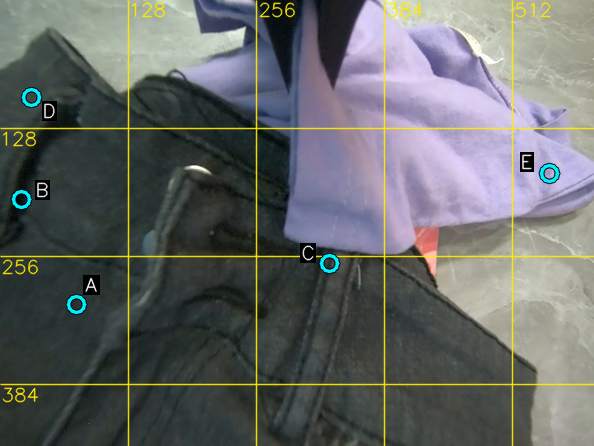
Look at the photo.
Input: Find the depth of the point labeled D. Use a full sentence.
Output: Judging by eye, the point labeled D is 9.1 cm from the camera.
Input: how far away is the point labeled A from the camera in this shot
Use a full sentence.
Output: The range from the camera to the point labeled A is 8.6 cm.
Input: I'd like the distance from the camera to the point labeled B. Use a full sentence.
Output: In camera coordinates, the point labeled B has a depth of 8.9 cm.
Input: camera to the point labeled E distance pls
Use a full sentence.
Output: The estimated depth of the point labeled E from the camera is 15.6 cm.
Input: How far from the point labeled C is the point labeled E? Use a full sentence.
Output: The point labeled C lies at a distance from the point labeled E of about 17.6 cm.
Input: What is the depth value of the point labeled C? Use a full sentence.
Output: The camera sees the point labeled C at a depth of 8.4 cm.
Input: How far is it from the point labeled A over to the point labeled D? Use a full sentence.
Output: Measured in 3D, the distance from the point labeled A to the point labeled D is 6.7 cm.
